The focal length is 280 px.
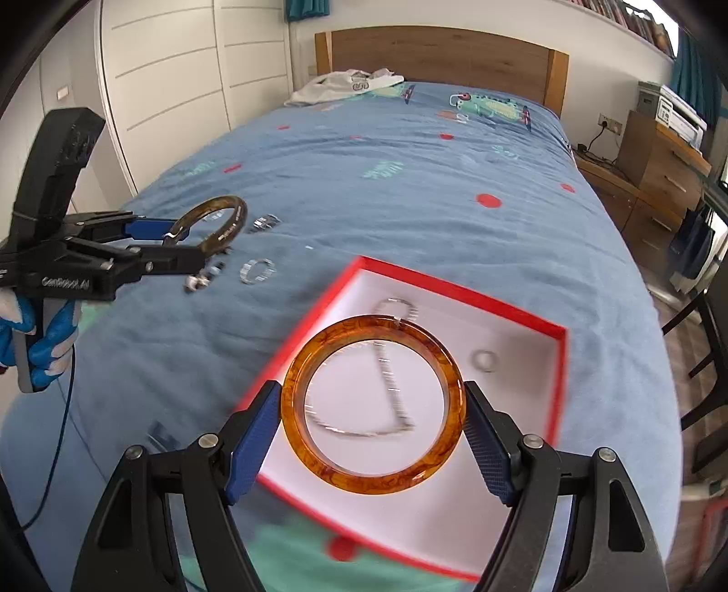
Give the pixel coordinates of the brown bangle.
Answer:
(227,205)

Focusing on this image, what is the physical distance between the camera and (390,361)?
8.99 inches

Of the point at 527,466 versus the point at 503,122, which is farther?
the point at 503,122

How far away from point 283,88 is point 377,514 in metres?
2.283

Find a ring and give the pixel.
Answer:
(484, 359)

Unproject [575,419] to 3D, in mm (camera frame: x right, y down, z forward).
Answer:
(171, 92, 176)

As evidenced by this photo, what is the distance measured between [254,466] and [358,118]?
1.017m

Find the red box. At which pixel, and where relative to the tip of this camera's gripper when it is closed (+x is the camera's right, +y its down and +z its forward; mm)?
(455, 291), offset (72, -53, 106)

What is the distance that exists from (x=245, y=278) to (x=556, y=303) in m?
0.350

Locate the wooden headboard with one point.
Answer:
(436, 49)

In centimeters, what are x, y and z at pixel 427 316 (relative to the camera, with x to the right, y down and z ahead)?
(5.3, 0.5, 25.9)

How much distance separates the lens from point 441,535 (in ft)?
0.461

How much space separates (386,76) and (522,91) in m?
0.763

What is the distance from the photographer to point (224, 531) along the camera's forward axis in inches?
1.59

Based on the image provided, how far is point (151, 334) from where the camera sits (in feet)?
0.848

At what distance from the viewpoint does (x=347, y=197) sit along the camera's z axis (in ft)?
1.326

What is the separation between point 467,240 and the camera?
1.088ft

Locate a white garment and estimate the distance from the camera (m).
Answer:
[345, 84], 1.073 m

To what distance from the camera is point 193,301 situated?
283 mm

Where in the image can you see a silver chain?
[396, 391]

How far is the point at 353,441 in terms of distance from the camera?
0.190 metres

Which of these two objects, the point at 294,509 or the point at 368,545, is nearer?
the point at 368,545

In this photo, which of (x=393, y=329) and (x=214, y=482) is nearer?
(x=214, y=482)
